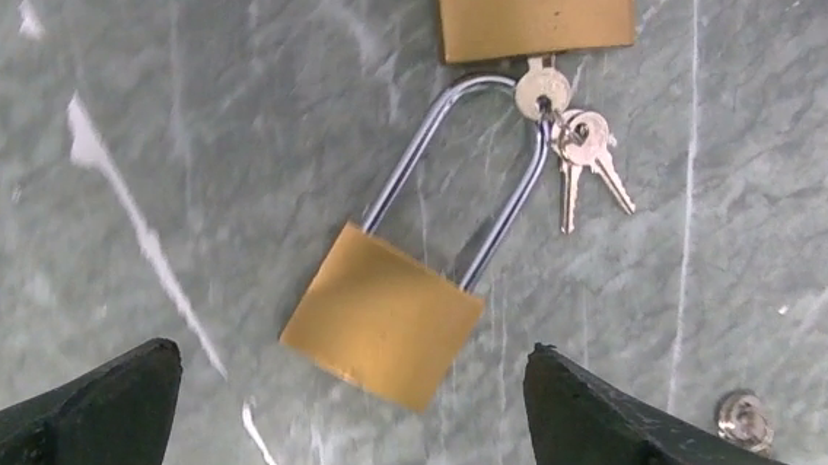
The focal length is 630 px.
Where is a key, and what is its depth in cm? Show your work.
Pixel: (543, 85)
Edges: (516, 103), (561, 74)
Apparent size = sqrt((561 - 516)**2 + (103 - 74)**2) = 54 px
True size ~ 1.8 cm
Depth = focal length * true size / apparent size = 630 * 1.8 / 54 = 21.0 cm
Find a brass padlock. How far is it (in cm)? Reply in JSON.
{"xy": [384, 319], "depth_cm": 20.7}
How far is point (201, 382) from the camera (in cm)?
21.6
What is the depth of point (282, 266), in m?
0.214
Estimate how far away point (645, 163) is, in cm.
23.4
